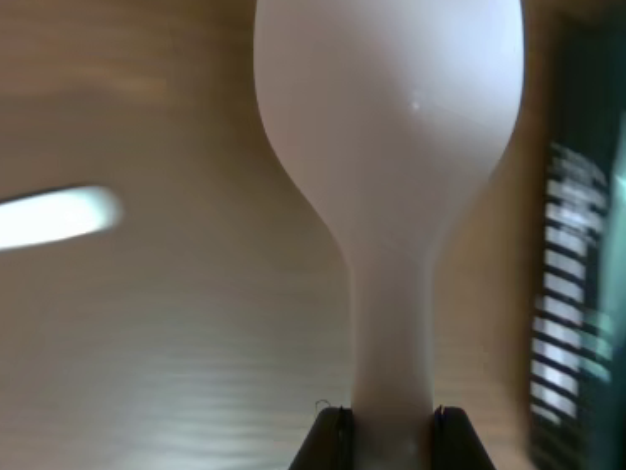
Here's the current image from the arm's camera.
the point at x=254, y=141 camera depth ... 29.1 centimetres.
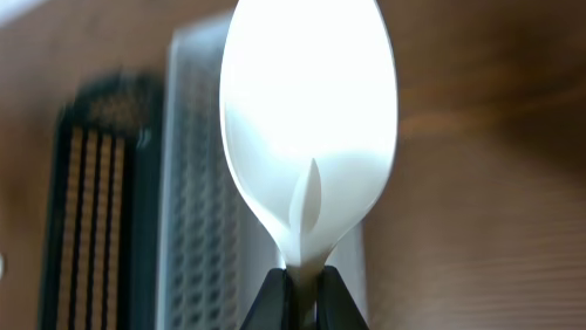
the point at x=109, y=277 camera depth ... 35.6 centimetres.
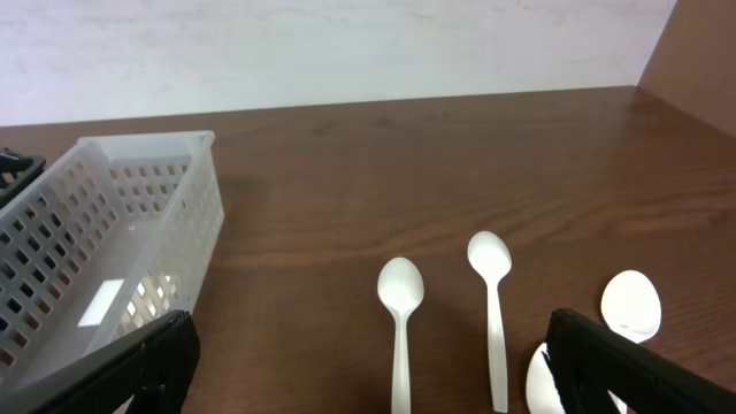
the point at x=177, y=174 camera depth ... 34.5 centimetres.
